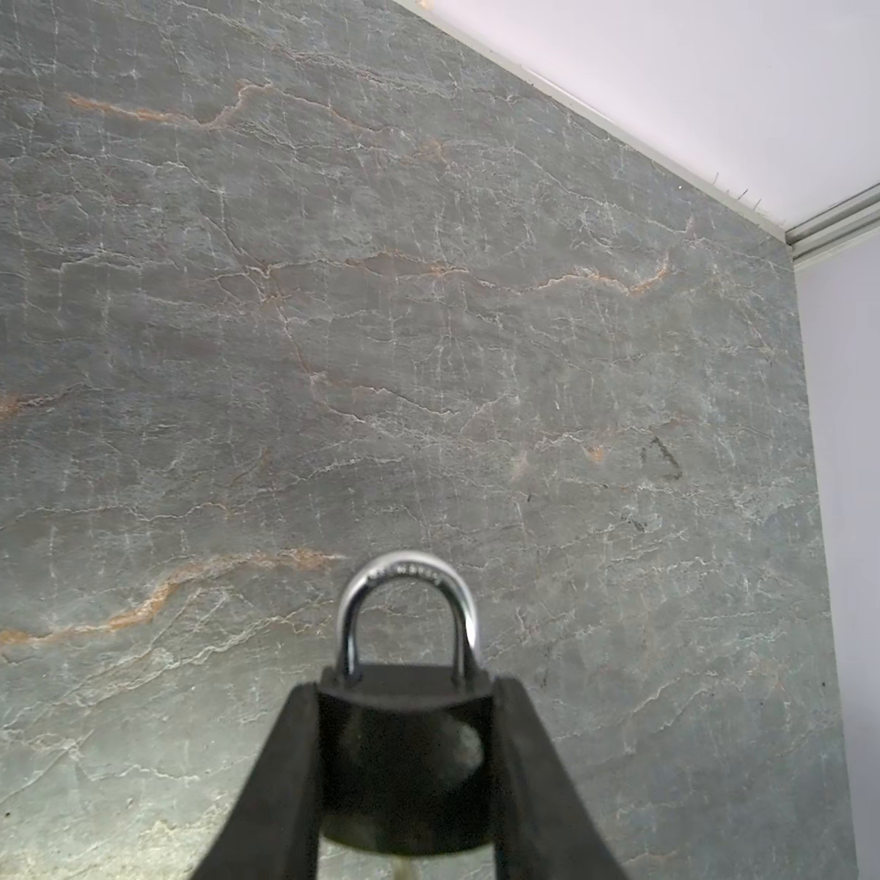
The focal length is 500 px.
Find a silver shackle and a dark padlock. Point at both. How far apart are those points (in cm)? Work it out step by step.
Silver shackle: at (408, 563), depth ≈ 9.1 cm
Dark padlock: at (403, 719), depth ≈ 8.4 cm
Gap in the image plane ≈ 2.3 cm
Depth gap = 9.1 − 8.4 = 0.7 cm
Distance = √(gap in the image plane² + depth gap²) = √(2.3² + 0.7²) = 2.4 cm
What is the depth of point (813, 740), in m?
0.435
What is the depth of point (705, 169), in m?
0.537
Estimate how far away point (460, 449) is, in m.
0.339
